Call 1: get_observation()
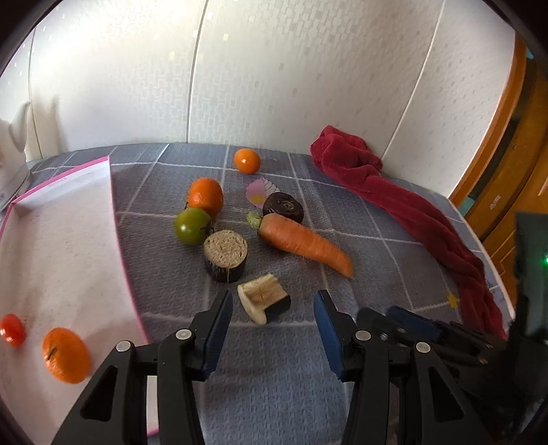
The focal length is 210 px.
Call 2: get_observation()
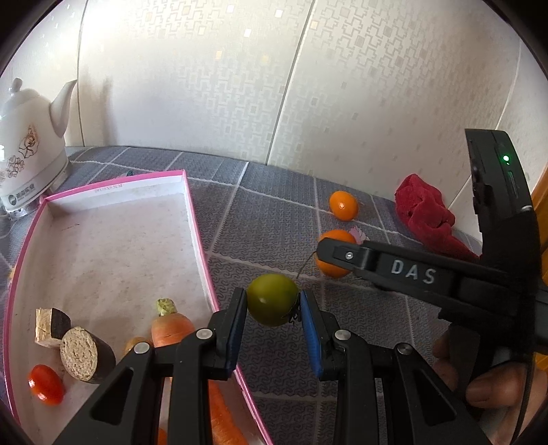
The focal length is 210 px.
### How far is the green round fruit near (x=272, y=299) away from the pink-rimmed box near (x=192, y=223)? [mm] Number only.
99

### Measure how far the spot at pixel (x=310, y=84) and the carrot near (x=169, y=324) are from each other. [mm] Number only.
298

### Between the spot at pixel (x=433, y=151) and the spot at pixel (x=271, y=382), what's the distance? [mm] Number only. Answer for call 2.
394

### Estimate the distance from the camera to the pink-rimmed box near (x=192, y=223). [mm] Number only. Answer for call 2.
167

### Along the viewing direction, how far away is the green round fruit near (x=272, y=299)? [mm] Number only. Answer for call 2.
111

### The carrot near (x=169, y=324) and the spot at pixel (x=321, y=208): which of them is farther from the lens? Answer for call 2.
spot at pixel (x=321, y=208)

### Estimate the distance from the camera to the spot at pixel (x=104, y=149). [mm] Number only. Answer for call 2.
258

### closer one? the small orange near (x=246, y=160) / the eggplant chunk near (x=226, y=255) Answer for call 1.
eggplant chunk

